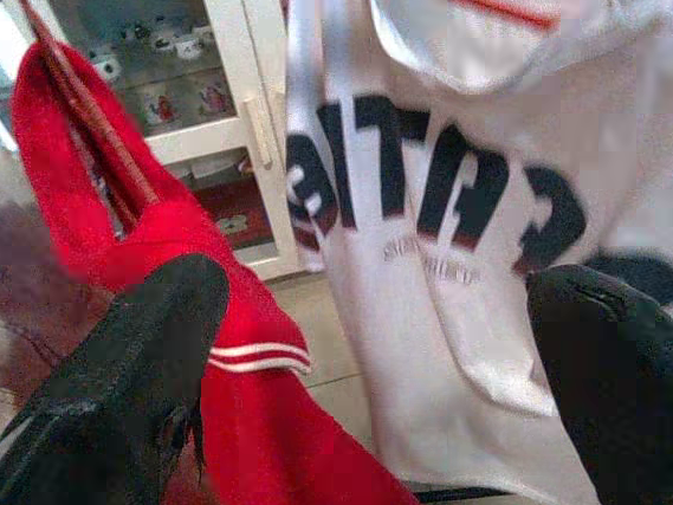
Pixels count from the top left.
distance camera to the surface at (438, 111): 13.1 in
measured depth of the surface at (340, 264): 18.9 in
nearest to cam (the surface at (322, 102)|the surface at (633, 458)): The surface at (633, 458)
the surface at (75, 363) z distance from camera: 2.6 in
